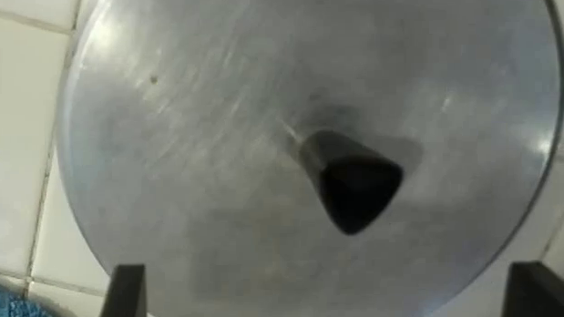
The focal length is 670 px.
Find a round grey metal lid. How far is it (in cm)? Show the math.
Location: (323, 29)
Edge pixels: (61, 113), (561, 113)
Size in pixels = 561 − 61 = 500 px
Physical size ≈ 13.5 cm
Depth = focal length × physical size ÷ size in pixels = 670 × 13.5 ÷ 500 = 18.1 cm
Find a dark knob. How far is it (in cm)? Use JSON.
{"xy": [355, 177], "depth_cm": 16.9}
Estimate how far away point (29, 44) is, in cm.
25.9
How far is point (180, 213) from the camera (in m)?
0.192
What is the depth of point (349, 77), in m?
0.176
